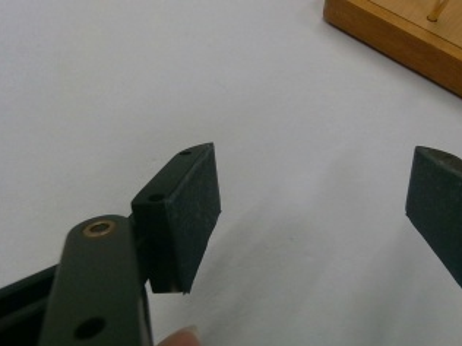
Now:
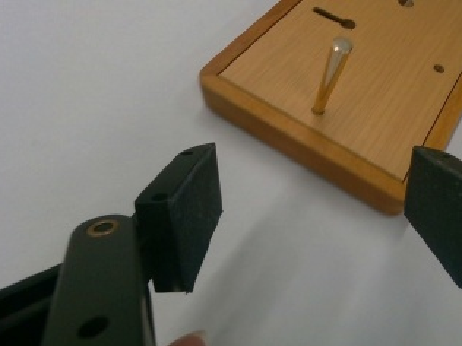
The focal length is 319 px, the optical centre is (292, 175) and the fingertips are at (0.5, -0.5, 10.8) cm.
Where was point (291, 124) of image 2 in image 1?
[410, 26]
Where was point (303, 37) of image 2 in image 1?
out of view
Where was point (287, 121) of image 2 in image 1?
[407, 24]
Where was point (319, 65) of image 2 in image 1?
out of view
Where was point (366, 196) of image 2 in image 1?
out of view
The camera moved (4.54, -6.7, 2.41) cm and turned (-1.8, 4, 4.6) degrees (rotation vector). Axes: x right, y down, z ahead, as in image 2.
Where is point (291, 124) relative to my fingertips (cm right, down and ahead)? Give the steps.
Match in image 1: (410, 26)
Lens distortion: small
Corrected for the turn = (410, 26) rotated by (1.8, -4, -4.6) degrees = (374, 9)
Shift in y = 9 − 124 = -115 px
Pixels from centre = 9 − 175 = -166 px
Depth = (focal length × move down − pixels from centre × move ahead) ÷ shift = (319 × (-6.7) − (-166) × 2.41) ÷ (-115) = (-2137.3 − (-400.06)) ÷ (-115) = -1737.24 ÷ (-115) = 15.1 cm
Right of the camera = (x − centre x) × depth ÷ focal length = (291 − 292) × 15.1 ÷ 319 = 0.0 cm
Down from the camera = (y − centre y) × depth ÷ focal length = (124 − 175) × 15.1 ÷ 319 = -2.4 cm
Offset = (right, down, depth) − fingertips = (0.0, -2.4, 15.1) − (0.5, -0.5, 10.8) = (-0.5, -1.9, 4.3) cm
Would closing now pinch that exact spot? no
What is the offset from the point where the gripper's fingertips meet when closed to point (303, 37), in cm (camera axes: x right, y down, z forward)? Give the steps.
Match in image 1: out of view, so can't triangulate
Depth by eye ≈ 17.5 cm
Right of the camera = (x − centre x) × depth ÷ focal length = (303 − 292) × 17.5 ÷ 319 = 0.6 cm
Down from the camera = (y − centre y) × depth ÷ focal length = (37 − 175) × 17.5 ÷ 319 = -7.6 cm
Offset = (right, down, depth) − fingertips = (0.6, -7.6, 17.5) − (0.5, -0.5, 10.8) = (0.1, -7.1, 6.7) cm
Would closing now pinch that exact spot? no
